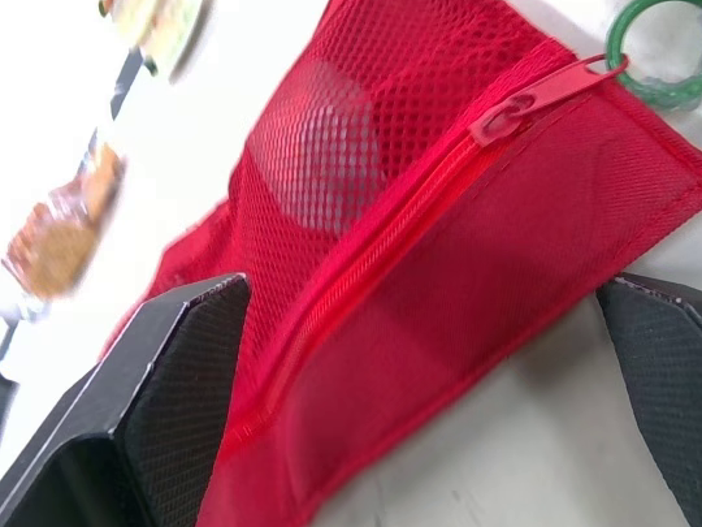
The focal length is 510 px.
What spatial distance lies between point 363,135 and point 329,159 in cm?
1.2

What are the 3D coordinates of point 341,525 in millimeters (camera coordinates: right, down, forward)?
(-2, 65, 125)

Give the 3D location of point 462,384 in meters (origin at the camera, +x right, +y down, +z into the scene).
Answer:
(0.023, 0.025, 0.102)

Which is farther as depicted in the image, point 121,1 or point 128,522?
point 121,1

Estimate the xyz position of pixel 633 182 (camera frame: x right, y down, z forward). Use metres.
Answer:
(0.050, -0.014, 0.087)

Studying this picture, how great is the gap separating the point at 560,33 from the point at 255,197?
0.331 feet

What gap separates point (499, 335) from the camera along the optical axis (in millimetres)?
97

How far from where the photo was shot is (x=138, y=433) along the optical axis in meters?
0.060

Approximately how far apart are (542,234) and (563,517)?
5.1cm

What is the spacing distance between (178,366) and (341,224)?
68 mm

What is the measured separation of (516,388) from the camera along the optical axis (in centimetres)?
10.2

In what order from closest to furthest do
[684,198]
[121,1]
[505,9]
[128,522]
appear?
1. [128,522]
2. [684,198]
3. [505,9]
4. [121,1]

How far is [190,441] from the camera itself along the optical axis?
7.1 centimetres

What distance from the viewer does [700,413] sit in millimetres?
68

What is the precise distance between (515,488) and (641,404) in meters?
0.031

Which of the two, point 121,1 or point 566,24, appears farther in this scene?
point 121,1

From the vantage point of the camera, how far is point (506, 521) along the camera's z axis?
9.6 cm

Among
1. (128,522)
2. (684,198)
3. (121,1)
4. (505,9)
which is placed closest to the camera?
(128,522)

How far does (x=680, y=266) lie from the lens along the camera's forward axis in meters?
0.090

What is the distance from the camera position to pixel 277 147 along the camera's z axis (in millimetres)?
156

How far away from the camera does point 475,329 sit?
0.325 feet

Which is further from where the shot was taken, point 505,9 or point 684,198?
point 505,9

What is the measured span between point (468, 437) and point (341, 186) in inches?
2.67
